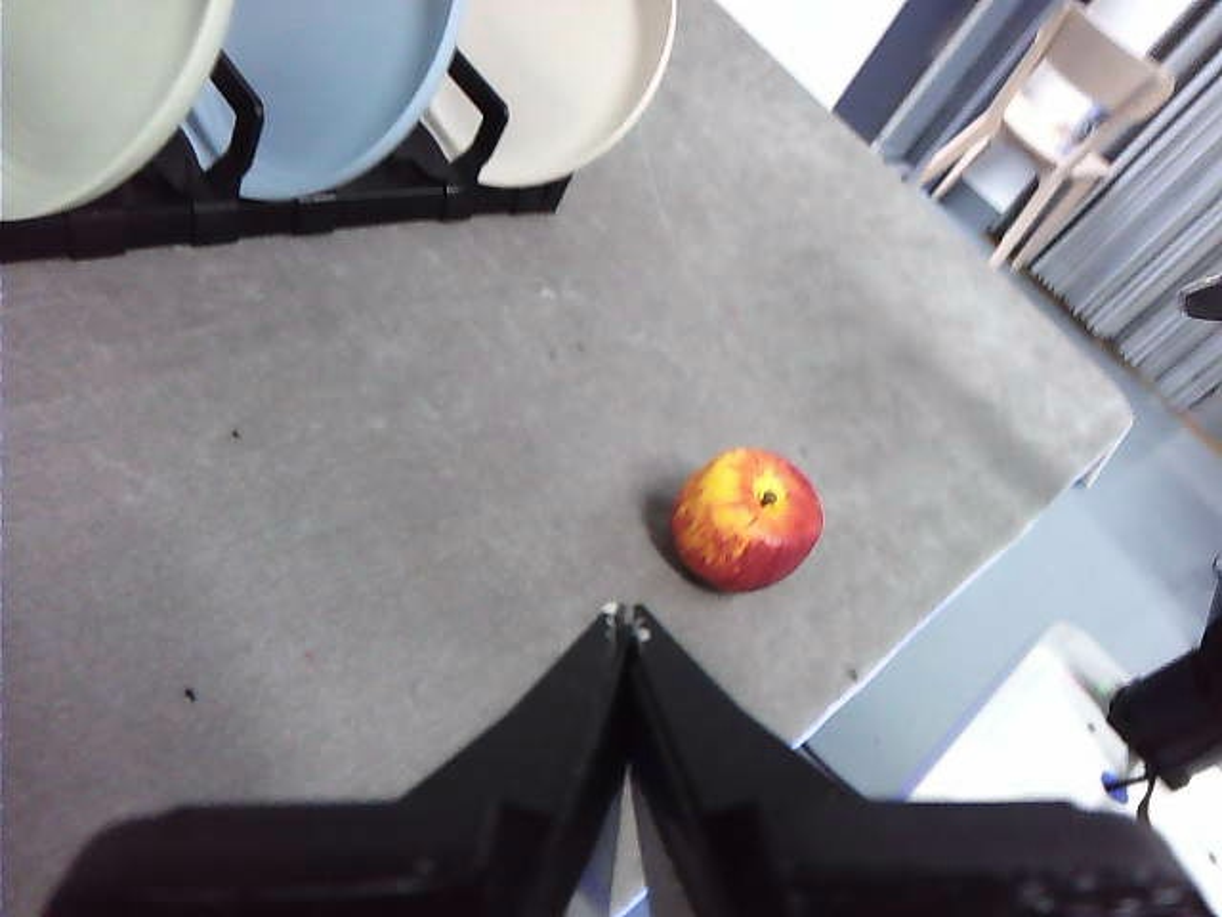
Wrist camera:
To back away from the blue plate at pixel [346, 75], should the gripper move toward the right or left side of the image?
Answer:
Right.
A puck slides from the blue plate at pixel [346, 75] horizontally toward the right border of the image. Will it go over the image's central vertical line?
Answer:
Yes.
